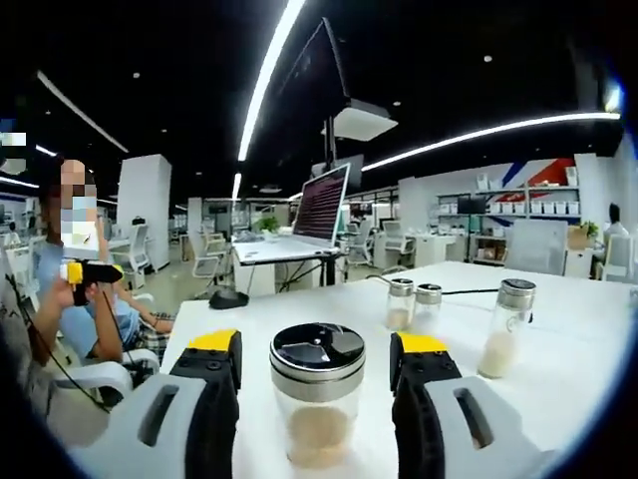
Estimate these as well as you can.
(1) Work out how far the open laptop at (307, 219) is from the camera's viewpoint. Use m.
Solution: 0.76
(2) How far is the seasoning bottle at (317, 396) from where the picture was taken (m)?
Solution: 0.08
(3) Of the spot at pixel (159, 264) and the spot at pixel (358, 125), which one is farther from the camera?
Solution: spot at pixel (159, 264)
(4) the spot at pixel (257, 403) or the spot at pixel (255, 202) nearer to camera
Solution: spot at pixel (257, 403)
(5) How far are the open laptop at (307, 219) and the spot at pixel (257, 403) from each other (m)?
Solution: 0.64
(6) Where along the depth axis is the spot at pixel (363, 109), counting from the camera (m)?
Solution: 2.55
